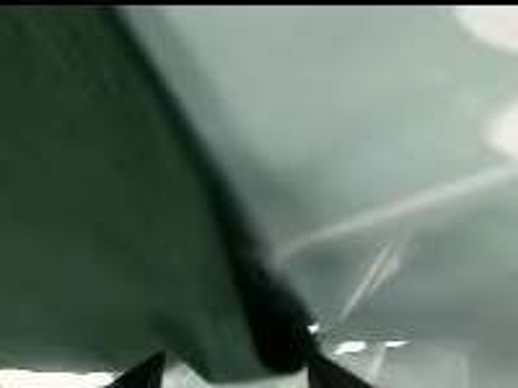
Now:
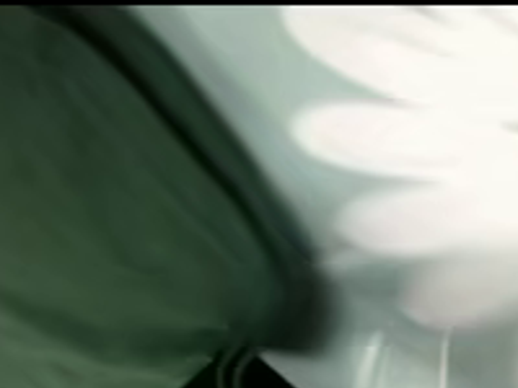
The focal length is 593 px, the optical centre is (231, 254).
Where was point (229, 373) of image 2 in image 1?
moved
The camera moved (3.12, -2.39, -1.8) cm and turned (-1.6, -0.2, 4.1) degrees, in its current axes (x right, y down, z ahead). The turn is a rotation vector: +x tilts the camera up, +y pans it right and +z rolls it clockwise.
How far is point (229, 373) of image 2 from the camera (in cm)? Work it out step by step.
Same point in image 1: it moved, so can't triangulate
Estimated depth ≈ 17.4 cm
